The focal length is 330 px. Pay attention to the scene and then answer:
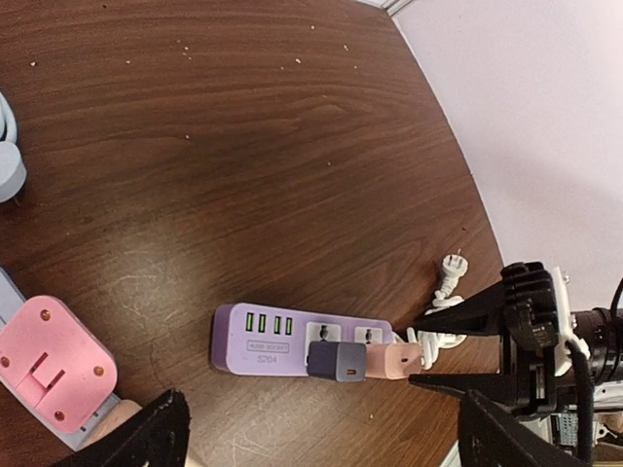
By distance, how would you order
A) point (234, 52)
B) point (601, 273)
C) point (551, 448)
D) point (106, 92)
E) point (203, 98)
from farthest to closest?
point (601, 273)
point (234, 52)
point (203, 98)
point (106, 92)
point (551, 448)

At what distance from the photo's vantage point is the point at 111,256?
0.191 metres

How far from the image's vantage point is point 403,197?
1.325 ft

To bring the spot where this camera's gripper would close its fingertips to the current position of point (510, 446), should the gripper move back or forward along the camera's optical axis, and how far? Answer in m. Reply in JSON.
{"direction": "back", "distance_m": 0.034}

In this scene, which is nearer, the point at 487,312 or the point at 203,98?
the point at 487,312

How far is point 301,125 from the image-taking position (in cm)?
32.4

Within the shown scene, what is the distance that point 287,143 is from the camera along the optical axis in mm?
307

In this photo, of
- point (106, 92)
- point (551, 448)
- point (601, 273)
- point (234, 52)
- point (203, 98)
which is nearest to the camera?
point (551, 448)

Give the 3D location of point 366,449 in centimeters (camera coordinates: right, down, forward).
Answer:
(4.7, 20.7, 28.2)

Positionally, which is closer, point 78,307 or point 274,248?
point 78,307

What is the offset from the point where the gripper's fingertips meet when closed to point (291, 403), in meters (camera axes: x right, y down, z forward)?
(-0.025, 0.080, 0.155)

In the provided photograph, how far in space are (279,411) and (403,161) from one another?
340 mm

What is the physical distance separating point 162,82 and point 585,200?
0.667 m

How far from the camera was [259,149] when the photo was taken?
28.6 centimetres

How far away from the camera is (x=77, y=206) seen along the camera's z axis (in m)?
0.181

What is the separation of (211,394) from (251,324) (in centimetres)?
6.4

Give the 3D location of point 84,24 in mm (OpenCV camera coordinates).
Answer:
(-211, -195, 195)

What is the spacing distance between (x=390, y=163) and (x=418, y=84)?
0.235 metres

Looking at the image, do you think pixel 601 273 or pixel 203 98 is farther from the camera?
pixel 601 273

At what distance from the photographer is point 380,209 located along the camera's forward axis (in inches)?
14.55

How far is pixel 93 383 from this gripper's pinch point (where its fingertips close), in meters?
0.126

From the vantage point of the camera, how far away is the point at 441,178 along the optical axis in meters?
0.482

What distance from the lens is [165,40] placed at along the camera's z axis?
9.64 inches

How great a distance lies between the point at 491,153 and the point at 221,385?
1.968 ft

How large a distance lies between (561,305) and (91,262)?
0.267 meters

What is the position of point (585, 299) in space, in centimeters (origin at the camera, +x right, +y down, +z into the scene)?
(53.9, 11.5, 50.8)

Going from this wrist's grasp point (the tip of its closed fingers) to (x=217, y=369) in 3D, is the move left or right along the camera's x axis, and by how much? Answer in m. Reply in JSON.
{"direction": "left", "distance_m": 0.076}
